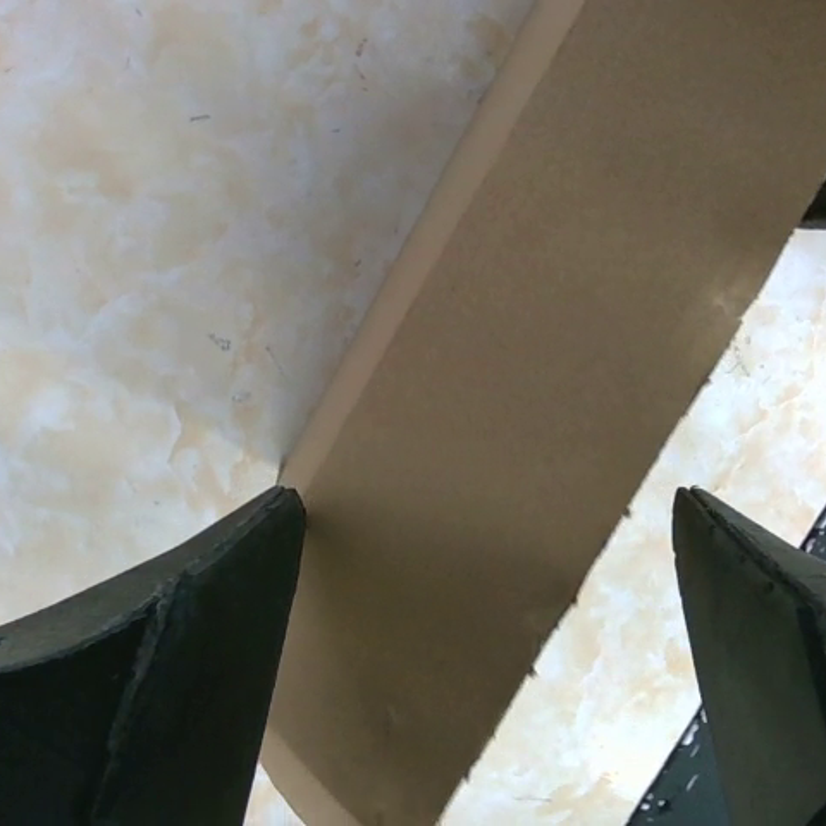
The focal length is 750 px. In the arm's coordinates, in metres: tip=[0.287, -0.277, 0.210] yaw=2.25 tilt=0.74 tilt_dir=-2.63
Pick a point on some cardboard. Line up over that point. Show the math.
Cardboard: pixel (673, 107)
Where the gripper would land: (485, 509)
Error right in the image ≈ 0.034 m
Error up in the image ≈ 0.077 m
Image right, in the arm's axes = (cos(yaw), sin(yaw)) = (cos(2.25), sin(2.25)) = (-0.628, 0.778)
Image up, in the arm's axes = (-sin(yaw), cos(yaw)) = (-0.778, -0.628)
Move = error right × image right + error up × image up = 0.034 × (-0.628, 0.778) + 0.077 × (-0.778, -0.628) = (-0.081, -0.022) m
Goal = tip + move = (0.287, -0.277) + (-0.081, -0.022) = (0.206, -0.299) m
Distance to move = √((-0.081)² + (-0.022)²) = 0.084 m
Already lined up (within 0.02 m)? 0.084 ≥ 0.02, so no
